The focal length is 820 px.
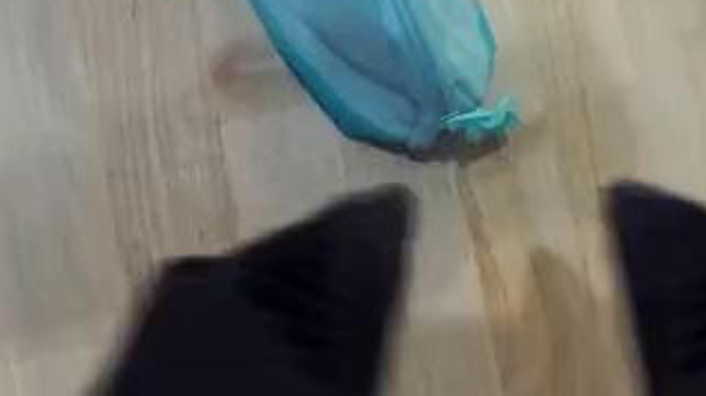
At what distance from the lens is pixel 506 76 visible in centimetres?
35.2

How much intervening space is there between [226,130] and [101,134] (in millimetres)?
47

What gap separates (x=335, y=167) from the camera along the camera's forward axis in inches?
13.65

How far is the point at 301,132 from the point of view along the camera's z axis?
1.138 feet

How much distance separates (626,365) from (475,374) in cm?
6.7

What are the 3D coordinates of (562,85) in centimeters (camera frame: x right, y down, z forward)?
(9.3, -5.0, 35.2)

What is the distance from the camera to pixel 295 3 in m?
0.296

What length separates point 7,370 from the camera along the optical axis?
338 mm

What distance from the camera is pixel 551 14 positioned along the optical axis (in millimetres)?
354

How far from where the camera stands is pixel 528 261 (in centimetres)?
34.7

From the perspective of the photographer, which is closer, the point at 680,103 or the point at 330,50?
the point at 330,50

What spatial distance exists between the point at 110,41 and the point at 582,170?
0.203 meters

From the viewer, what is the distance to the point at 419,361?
343 mm

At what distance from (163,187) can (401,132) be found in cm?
10.3

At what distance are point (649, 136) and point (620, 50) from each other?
1.66 inches

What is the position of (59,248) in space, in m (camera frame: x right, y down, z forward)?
(-0.110, 0.018, 0.341)

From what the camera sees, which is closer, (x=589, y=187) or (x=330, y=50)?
(x=330, y=50)

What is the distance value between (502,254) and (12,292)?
190mm

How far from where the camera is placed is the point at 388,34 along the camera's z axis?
0.263 meters

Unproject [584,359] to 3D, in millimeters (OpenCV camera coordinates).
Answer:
(100, 70, 346)

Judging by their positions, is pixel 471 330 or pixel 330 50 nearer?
pixel 330 50
